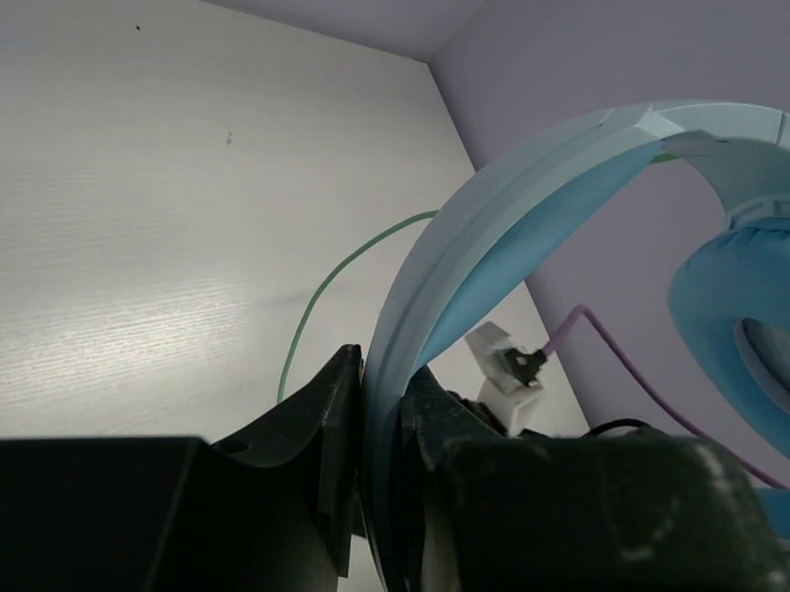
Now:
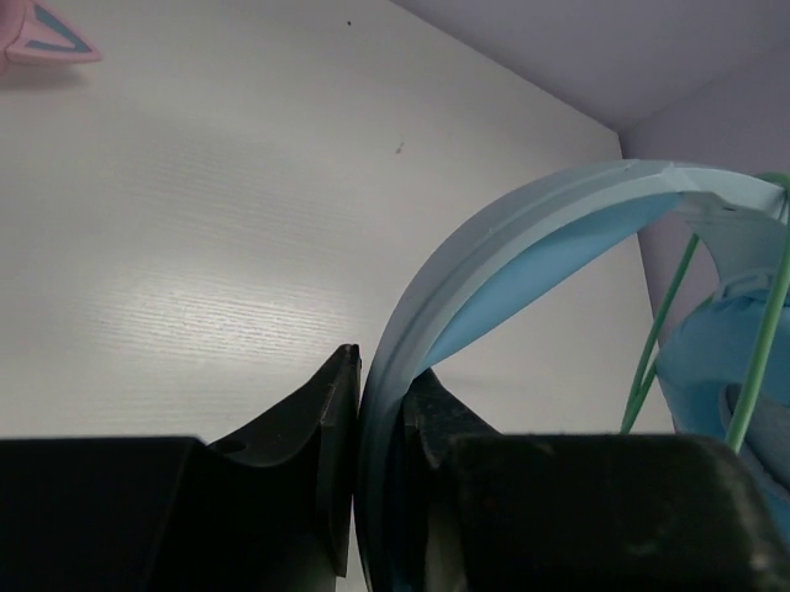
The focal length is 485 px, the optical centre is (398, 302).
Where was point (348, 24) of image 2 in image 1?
[137, 28]
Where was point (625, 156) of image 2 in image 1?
[439, 85]
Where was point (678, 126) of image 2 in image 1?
[473, 46]
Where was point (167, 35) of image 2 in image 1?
out of view
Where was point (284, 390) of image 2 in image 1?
[198, 383]
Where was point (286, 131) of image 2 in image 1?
[115, 154]
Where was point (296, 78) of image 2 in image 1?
[106, 99]
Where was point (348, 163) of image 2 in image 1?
[186, 167]
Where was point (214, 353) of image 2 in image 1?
[123, 374]
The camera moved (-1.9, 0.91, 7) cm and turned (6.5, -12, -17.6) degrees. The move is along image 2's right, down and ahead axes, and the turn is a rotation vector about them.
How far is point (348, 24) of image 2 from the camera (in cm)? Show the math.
In image 1: (137, 28)
Lens distortion: small
Without the rotation = (137, 28) rotated by (-6.5, 12, 17.6) degrees = (339, 68)
Parallax in y = 68 - 24 = 44 px
Pixels from centre = 68 - 302 = -234 px
Depth = (focal length × move down - pixels from centre × move ahead) / parallax = (485 × 0.91 - (-234) × 7) / 44 = (441.35 - (-1638)) / 44 = 2079.35 / 44 = 47.3 cm
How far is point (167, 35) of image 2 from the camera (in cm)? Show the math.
In image 1: out of view, so can't triangulate
Estimated depth ≈ 36.3 cm
